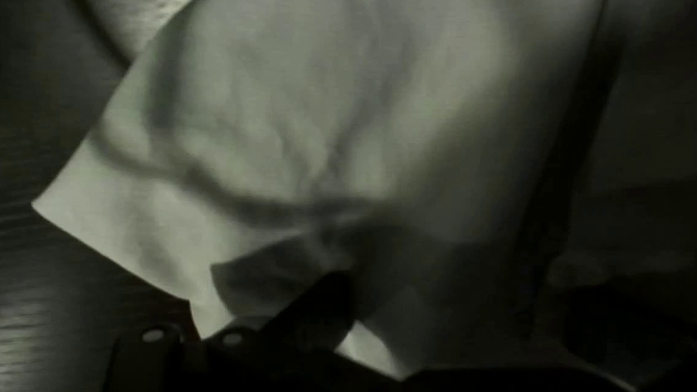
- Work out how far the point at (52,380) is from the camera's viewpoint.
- 179 mm
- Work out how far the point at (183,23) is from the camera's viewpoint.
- 114 mm
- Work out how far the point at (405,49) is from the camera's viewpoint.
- 111 mm
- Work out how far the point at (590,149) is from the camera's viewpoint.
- 118 mm
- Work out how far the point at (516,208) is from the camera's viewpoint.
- 121 mm
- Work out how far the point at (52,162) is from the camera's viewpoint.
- 133 mm
